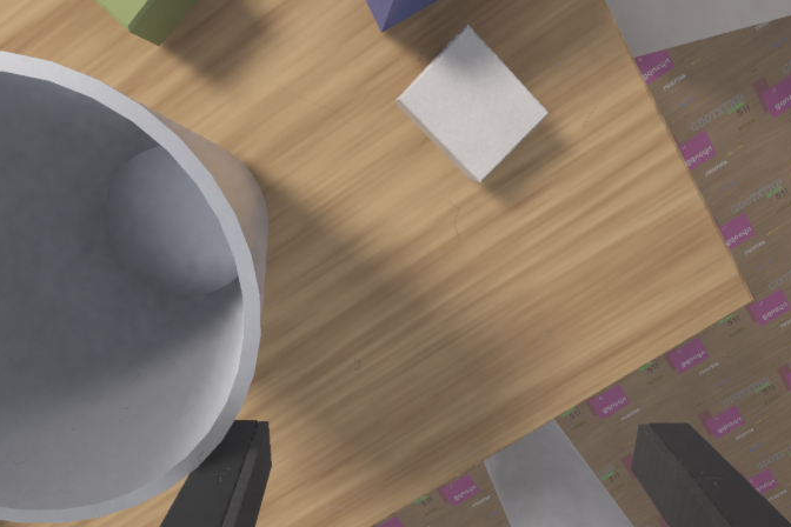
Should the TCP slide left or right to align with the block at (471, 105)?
Right
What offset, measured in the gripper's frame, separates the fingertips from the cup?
114 mm left; 19 mm up; 47 mm forward
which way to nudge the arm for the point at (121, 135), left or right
Left
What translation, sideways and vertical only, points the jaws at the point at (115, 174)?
109 mm left; 47 mm up
